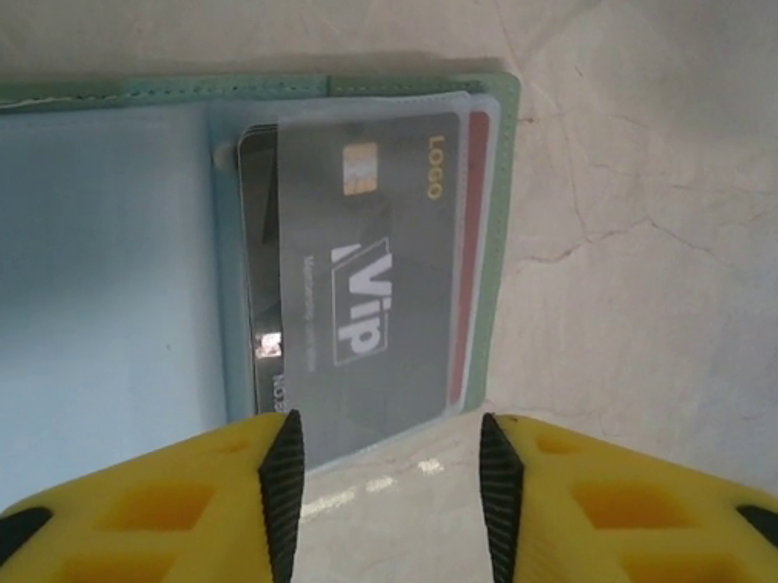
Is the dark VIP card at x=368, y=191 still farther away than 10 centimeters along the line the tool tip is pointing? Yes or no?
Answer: no
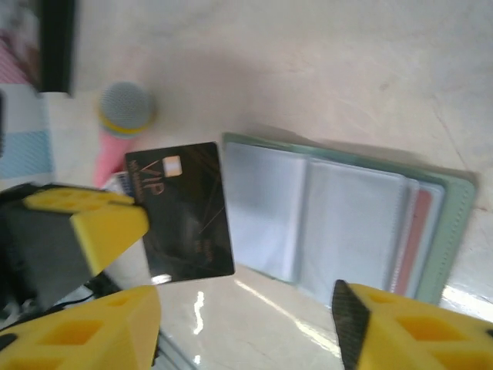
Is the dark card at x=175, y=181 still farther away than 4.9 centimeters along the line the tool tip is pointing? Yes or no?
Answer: yes
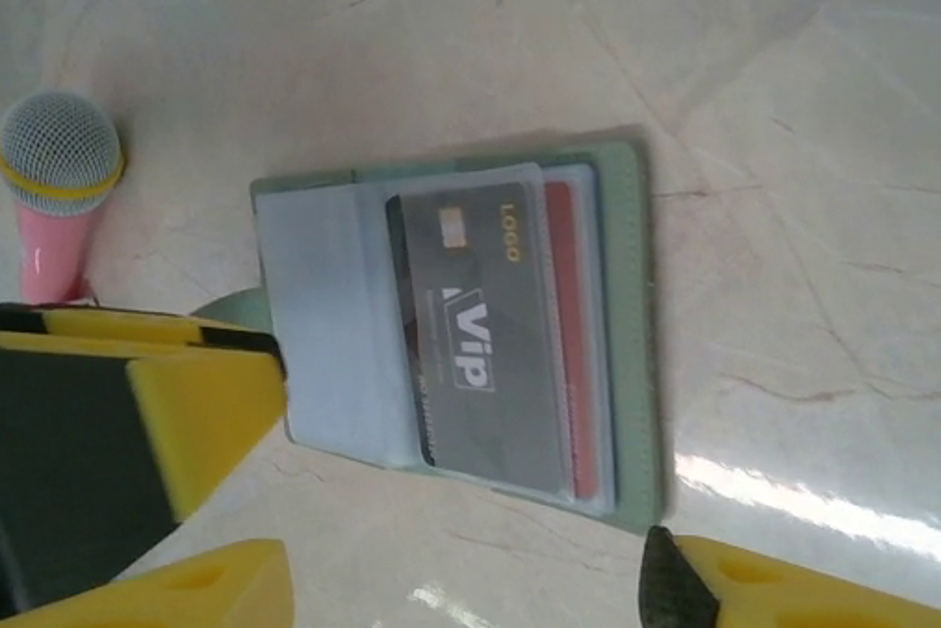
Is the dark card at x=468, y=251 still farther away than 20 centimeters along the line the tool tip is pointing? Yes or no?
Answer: no
